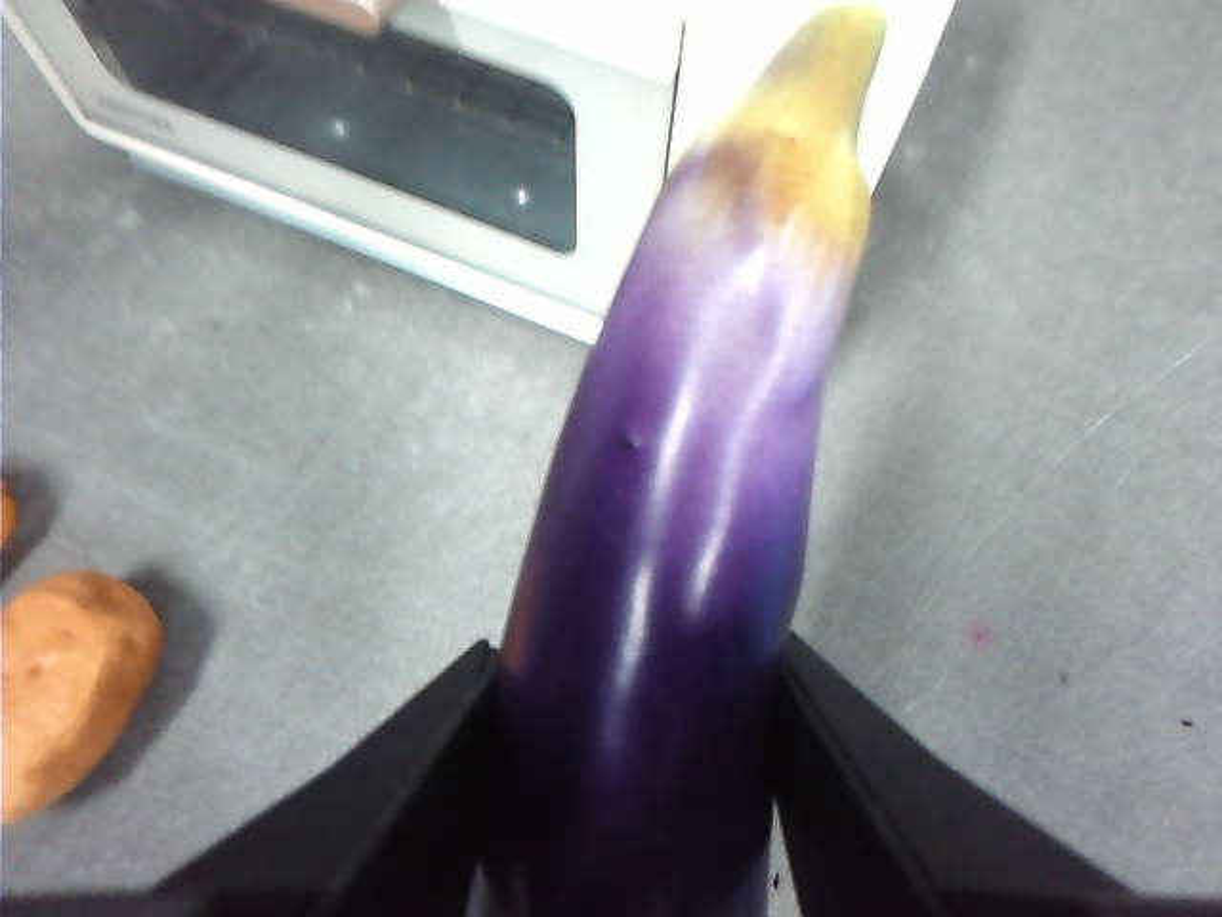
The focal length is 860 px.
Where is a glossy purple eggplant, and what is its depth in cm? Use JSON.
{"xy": [671, 575], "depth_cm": 8.8}
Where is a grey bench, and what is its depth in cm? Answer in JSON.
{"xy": [285, 383], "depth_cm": 40.3}
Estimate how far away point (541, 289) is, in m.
0.389
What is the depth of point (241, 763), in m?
0.337
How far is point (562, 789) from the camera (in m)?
0.090
